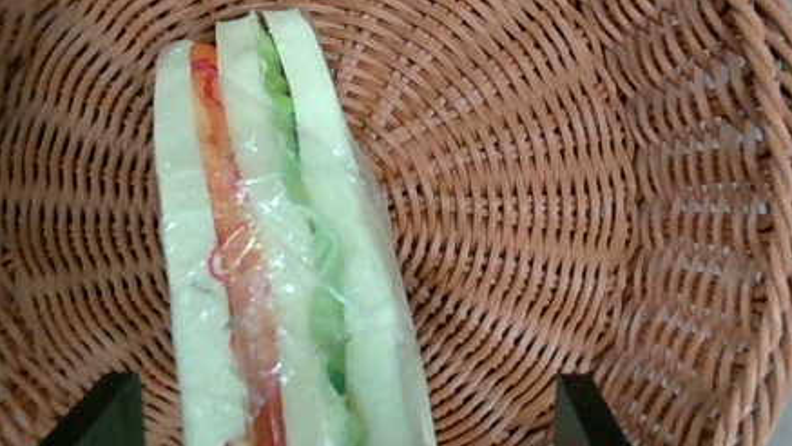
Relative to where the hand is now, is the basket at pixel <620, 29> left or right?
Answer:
Right.
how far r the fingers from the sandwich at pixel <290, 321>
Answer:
0.027 metres.
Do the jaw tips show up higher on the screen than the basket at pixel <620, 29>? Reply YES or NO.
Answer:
NO.
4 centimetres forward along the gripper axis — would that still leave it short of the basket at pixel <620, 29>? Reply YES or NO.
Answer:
YES.
